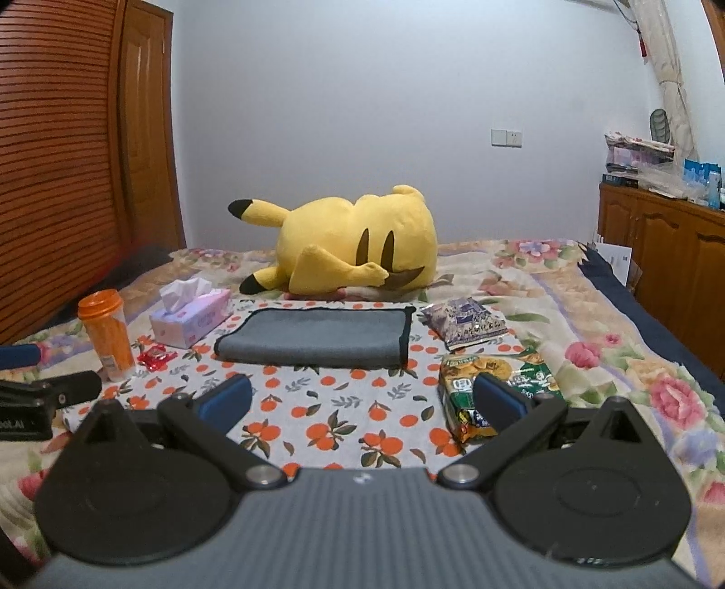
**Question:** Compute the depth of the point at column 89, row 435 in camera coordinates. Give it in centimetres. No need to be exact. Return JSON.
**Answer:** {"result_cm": 6}

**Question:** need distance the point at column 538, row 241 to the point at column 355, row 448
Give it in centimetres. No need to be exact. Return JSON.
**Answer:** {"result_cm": 98}

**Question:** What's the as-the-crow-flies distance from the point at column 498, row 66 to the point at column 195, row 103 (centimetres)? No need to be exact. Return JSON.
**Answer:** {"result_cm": 182}

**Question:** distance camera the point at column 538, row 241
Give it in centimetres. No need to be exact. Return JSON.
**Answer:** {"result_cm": 102}

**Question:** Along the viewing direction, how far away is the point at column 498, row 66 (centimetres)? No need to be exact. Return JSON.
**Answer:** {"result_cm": 140}

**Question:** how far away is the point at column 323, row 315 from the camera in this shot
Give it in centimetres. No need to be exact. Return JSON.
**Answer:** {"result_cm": 63}

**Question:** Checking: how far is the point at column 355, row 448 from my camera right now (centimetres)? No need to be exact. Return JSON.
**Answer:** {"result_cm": 33}

